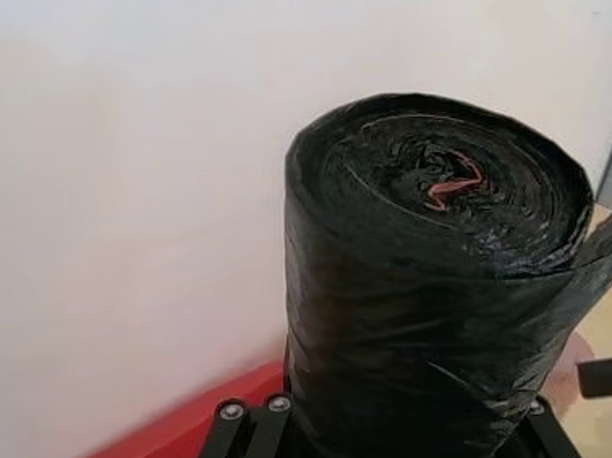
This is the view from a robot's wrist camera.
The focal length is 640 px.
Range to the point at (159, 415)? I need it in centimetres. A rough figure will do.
32 cm
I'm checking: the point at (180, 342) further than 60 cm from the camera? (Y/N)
N
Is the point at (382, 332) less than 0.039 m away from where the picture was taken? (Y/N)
N
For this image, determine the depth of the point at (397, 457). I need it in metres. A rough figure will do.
0.11 m
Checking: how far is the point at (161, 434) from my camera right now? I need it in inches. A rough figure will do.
12 in
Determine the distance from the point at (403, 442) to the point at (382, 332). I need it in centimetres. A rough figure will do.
3 cm
